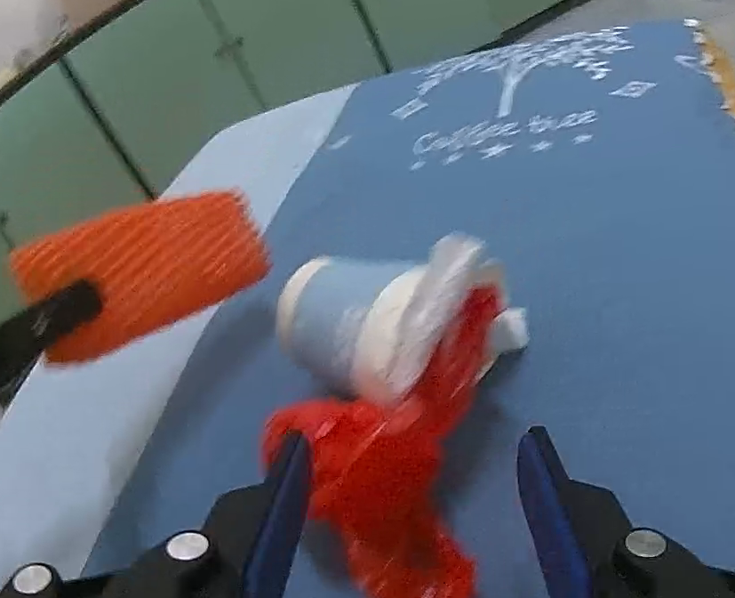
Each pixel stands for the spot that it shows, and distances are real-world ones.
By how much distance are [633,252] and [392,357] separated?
0.449 feet

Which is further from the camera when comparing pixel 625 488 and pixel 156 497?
pixel 156 497

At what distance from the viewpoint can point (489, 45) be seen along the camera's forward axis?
6.205ft

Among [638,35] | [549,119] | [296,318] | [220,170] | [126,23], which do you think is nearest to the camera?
[296,318]

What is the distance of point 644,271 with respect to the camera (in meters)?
0.220

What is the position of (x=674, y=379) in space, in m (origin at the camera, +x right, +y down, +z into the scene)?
(0.113, 0.030, 0.178)

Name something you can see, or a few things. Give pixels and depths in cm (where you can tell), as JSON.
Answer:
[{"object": "orange net", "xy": [147, 263]}, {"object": "red plastic bag", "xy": [404, 512], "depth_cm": 15.6}, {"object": "cup", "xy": [339, 321], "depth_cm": 19.7}]

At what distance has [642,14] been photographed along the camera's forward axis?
1707 millimetres

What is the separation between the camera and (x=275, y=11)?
151.3 centimetres

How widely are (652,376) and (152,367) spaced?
28.9cm

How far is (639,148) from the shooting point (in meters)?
0.283

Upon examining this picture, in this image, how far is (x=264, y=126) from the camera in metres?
0.581

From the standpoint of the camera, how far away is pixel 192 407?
286 mm

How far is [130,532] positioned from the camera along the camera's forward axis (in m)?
0.239

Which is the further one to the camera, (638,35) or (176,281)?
(638,35)

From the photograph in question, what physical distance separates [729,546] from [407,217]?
9.91 inches

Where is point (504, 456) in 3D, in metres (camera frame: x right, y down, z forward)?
(0.049, 0.058, 0.189)
